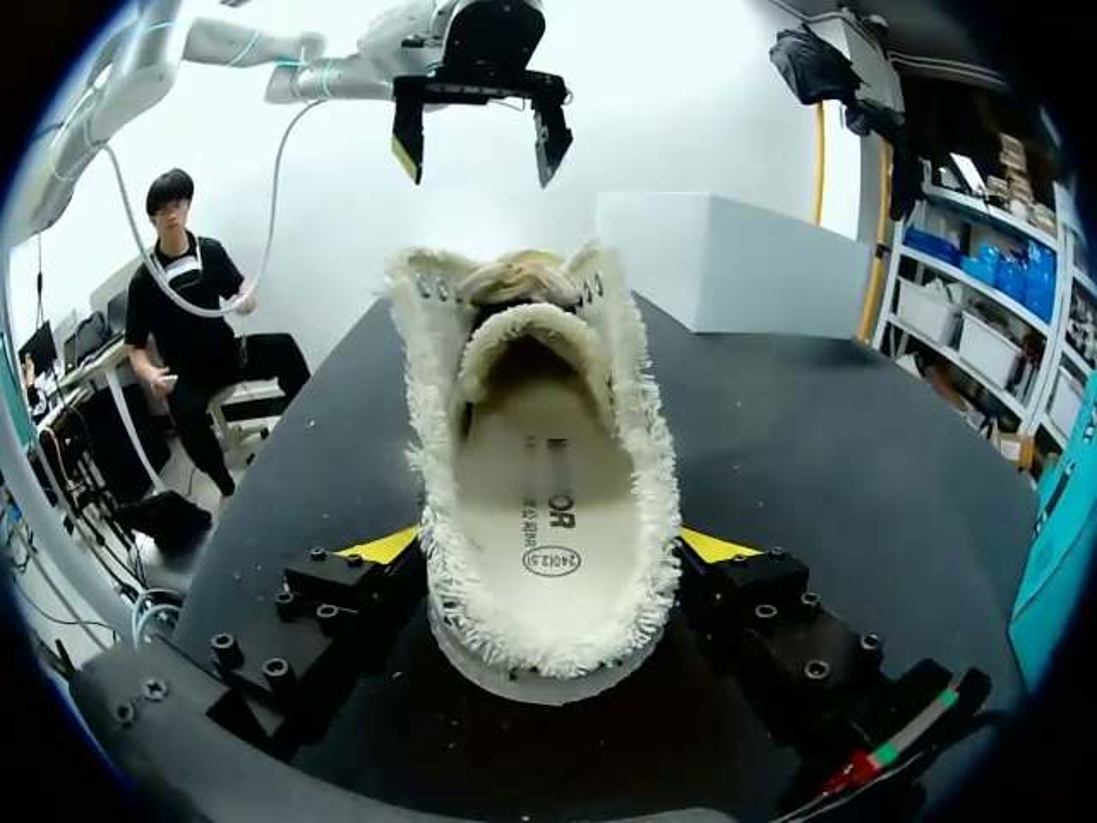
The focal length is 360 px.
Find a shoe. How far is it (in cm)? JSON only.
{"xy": [542, 455], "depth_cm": 13.9}
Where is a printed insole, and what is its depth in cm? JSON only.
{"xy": [545, 510], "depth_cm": 11.7}
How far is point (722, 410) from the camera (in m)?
0.215
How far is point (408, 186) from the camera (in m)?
1.199
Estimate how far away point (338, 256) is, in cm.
129.6
